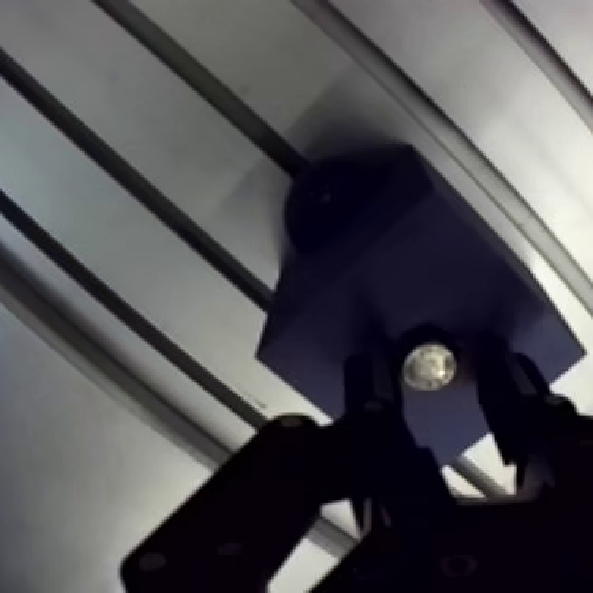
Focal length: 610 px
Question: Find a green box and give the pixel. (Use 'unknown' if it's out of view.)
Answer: unknown

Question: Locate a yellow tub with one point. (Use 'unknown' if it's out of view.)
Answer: unknown

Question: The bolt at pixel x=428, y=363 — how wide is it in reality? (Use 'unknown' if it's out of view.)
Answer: ~1.7 cm

